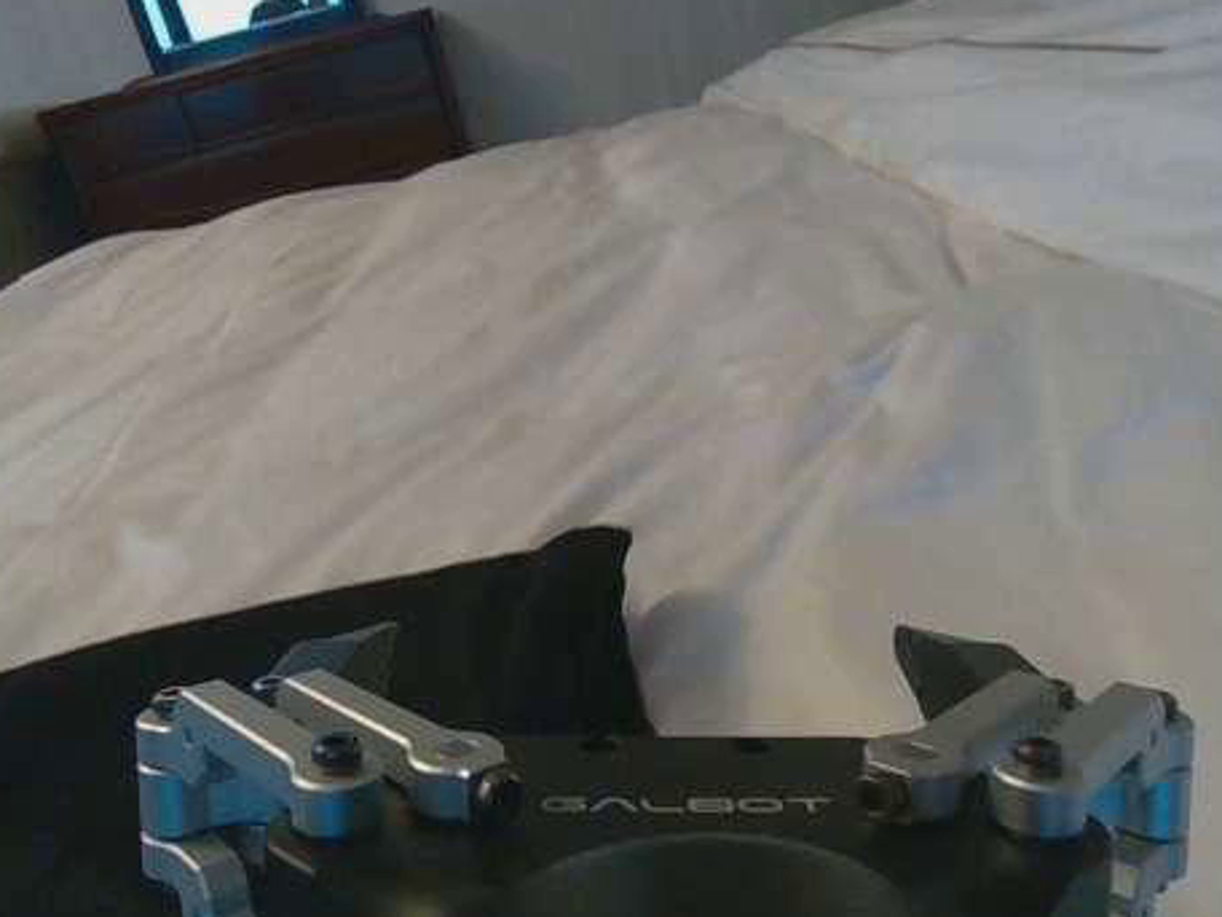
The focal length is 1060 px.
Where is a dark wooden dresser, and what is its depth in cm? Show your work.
Position in the image: (338, 108)
Endpoints: (70, 181), (448, 82)
Span in the image = sqrt((448 - 70)^2 + (181 - 82)^2) = 391 px
Real span: about 112.3 cm
Depth = focal length * real span / span in the image = 1060 * 112.3 / 391 = 304.4 cm
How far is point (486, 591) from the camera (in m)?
0.384
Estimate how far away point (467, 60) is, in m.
3.480
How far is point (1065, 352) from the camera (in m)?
0.465
